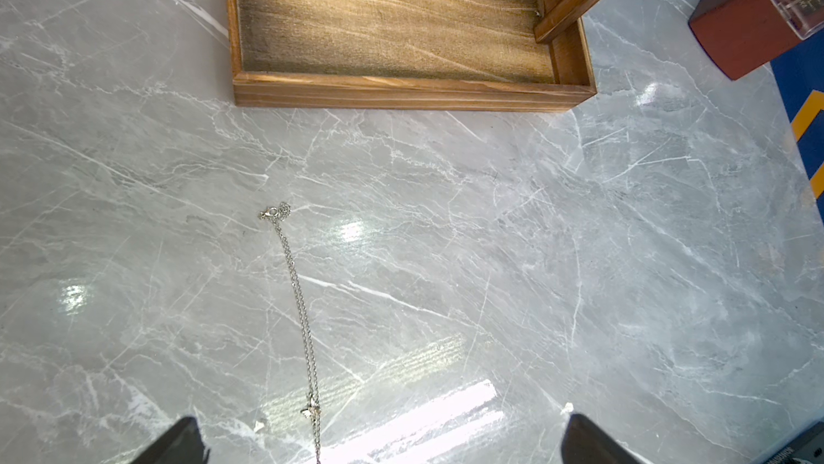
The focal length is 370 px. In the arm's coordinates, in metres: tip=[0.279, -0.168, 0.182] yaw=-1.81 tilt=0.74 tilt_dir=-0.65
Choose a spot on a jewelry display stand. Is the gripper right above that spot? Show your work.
Jewelry display stand: at (409, 4)
Spot straight below the gripper: (302, 356)
Error right in the image ≈ 0.080 m
Error up in the image ≈ 0.268 m
Image right, in the arm's axes = (cos(yaw), sin(yaw)) = (cos(-1.81), sin(-1.81)) = (-0.237, -0.972)
Image up, in the arm's axes = (-sin(yaw), cos(yaw)) = (0.972, -0.237)
Move = error right × image right + error up × image up = 0.080 × (-0.237, -0.972) + 0.268 × (0.972, -0.237) = (0.242, -0.141) m
New position = tip + move = (0.279, -0.168) + (0.242, -0.141) = (0.521, -0.309) m
Length of the move = √(0.242² + (-0.141)²) = 0.280 m
Lined up (within 0.02 m)? 0.280 ≥ 0.02, so no
